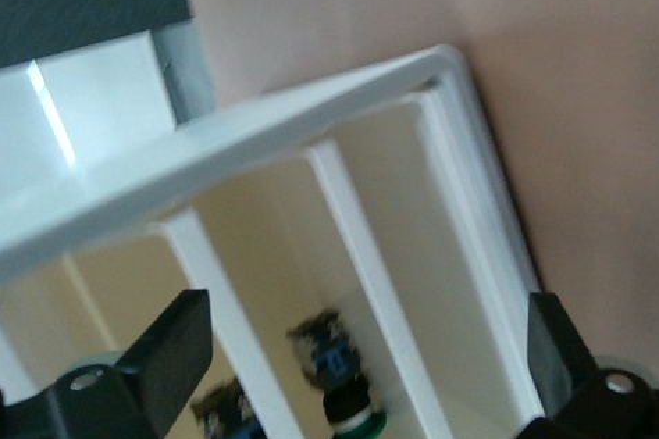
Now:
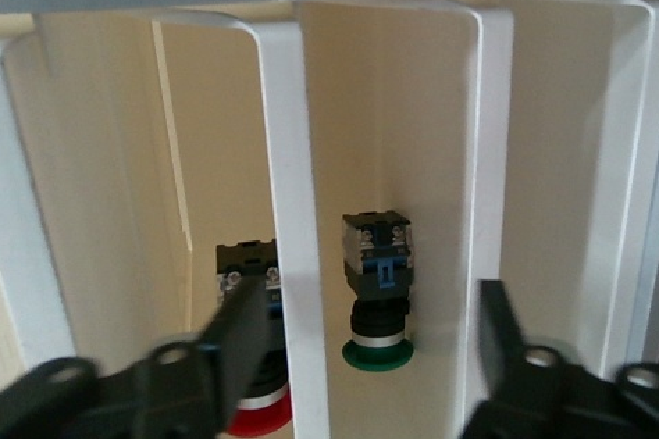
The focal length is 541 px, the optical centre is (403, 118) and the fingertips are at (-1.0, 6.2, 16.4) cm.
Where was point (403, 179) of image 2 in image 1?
[320, 282]
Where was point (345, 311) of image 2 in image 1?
[318, 410]
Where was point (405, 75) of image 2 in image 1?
[288, 203]
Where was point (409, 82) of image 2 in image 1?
[293, 207]
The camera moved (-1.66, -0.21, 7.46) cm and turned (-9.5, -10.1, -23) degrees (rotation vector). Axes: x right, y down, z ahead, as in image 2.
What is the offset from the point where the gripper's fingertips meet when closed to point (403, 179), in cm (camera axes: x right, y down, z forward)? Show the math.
Match in image 1: (320, 282)
Lens distortion: small
Without the rotation = (320, 282) rotated by (9.5, 10.1, 23) degrees = (378, 164)
Disparity in x = 378 - 403 = -25 px
Pixels from centre = 378 - 403 = -25 px
Depth = (focal length * move right - pixels from centre * move ahead) / disparity = (541 * (-1.66) - (-25) * 7.46) / (-25) = (-898.06 - (-186.5)) / (-25) = -711.56 / (-25) = 28.5 cm
Right of the camera = (x - centre x) * depth / focal length = (403 - 403) * 28.5 / 541 = 0.0 cm
Down from the camera = (y - centre y) * depth / focal length = (179 - 118) * 28.5 / 541 = 3.2 cm
Offset = (right, down, depth) - fingertips = (0.0, 3.2, 28.5) - (-1.0, 6.2, 16.4) = (1.0, -3.0, 12.1) cm
Between the fingers? no
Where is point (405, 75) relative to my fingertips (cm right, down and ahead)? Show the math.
Match in image 1: (288, 203)
Lens distortion: small
Without the rotation = (288, 203) rotated by (9.5, 10.1, 23) degrees = (378, 82)
Disparity in x = 378 - 405 = -27 px
Pixels from centre = 378 - 403 = -25 px
Depth = (focal length * move right - pixels from centre * move ahead) / disparity = (541 * (-1.66) - (-25) * 7.46) / (-27) = (-898.06 - (-186.5)) / (-27) = -711.56 / (-27) = 26.4 cm
Right of the camera = (x - centre x) * depth / focal length = (405 - 403) * 26.4 / 541 = 0.1 cm
Down from the camera = (y - centre y) * depth / focal length = (75 - 118) * 26.4 / 541 = -2.1 cm
Offset = (right, down, depth) - fingertips = (0.1, -2.1, 26.4) - (-1.0, 6.2, 16.4) = (1.1, -8.3, 10.0) cm
Between the fingers? no
